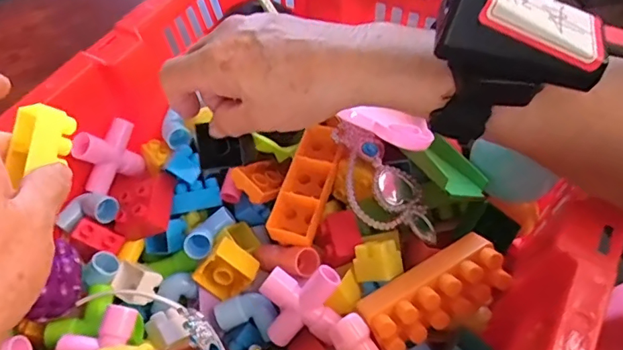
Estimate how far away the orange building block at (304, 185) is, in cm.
35.8
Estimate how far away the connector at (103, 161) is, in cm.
37.7
